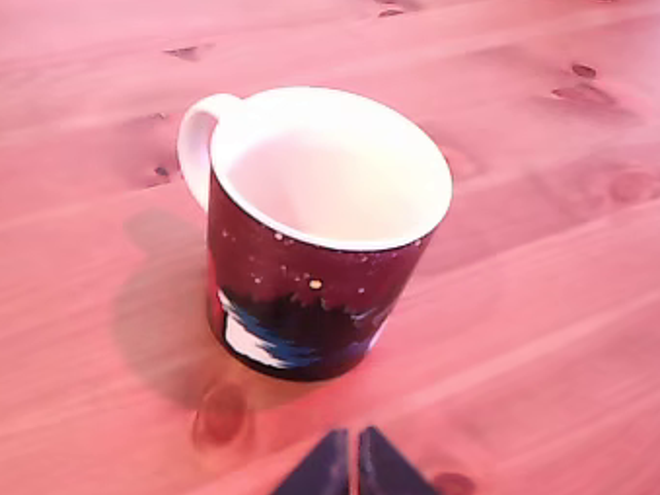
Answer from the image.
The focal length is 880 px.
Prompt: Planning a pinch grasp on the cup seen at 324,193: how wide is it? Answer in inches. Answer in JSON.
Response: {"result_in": 3.2}

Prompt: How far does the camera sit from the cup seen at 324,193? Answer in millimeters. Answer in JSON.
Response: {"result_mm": 337}

